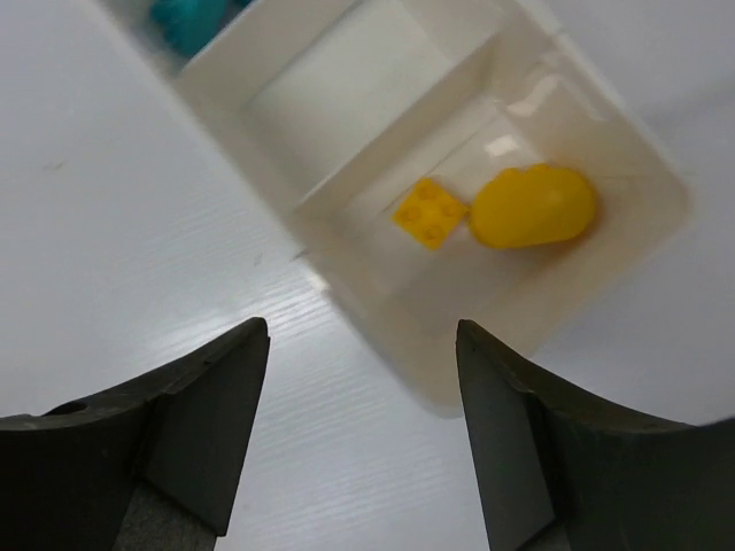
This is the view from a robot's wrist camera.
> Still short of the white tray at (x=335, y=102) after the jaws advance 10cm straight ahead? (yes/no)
Yes.
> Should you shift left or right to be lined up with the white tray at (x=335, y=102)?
Left.
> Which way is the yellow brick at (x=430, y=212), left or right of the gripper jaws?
Right.
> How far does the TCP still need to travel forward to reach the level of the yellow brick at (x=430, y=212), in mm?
110mm.
